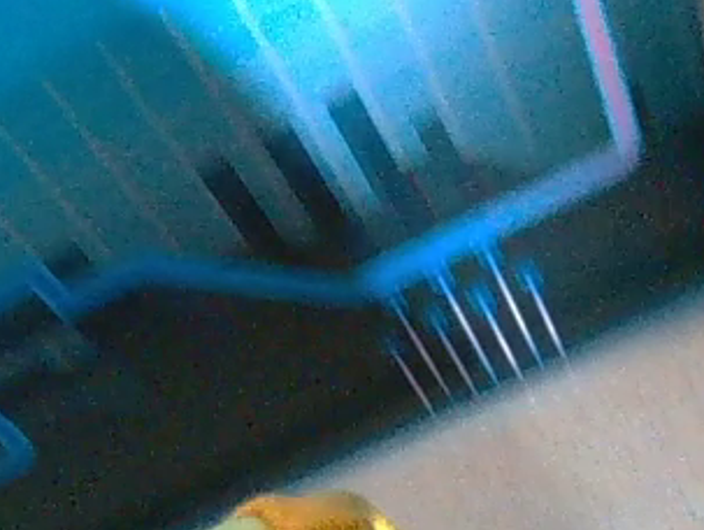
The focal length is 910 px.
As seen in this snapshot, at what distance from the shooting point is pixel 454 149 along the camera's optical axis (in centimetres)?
57.0

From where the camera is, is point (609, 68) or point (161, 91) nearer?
point (161, 91)

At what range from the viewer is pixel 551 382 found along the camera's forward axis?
0.70 meters

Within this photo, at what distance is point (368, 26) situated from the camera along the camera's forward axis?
19.67 inches

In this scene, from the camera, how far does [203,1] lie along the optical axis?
46.6 cm

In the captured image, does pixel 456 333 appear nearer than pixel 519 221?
No

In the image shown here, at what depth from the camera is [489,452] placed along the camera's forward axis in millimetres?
681

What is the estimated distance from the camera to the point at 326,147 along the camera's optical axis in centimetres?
54.6

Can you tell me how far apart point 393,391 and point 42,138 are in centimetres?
33.8

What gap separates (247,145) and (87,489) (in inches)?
12.91

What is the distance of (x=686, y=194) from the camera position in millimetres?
644

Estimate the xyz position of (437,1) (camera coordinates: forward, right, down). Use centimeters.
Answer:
(49.9, 4.7, -14.5)

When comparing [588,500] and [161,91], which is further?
[588,500]

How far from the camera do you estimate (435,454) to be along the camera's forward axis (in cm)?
69.7

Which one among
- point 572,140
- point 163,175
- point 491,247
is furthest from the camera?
point 491,247

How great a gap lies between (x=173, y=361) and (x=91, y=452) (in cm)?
10.8

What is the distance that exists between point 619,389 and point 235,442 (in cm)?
28.6

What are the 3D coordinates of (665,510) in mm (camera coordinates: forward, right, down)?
(606, 200, 157)

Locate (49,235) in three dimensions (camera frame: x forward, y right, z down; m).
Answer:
(0.537, -0.183, -0.018)

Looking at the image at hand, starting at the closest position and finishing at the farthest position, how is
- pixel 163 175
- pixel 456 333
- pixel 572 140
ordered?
pixel 163 175 → pixel 572 140 → pixel 456 333

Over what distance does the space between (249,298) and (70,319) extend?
0.12 meters

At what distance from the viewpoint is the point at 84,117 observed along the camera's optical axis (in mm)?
493

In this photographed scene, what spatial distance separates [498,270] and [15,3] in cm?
36.7
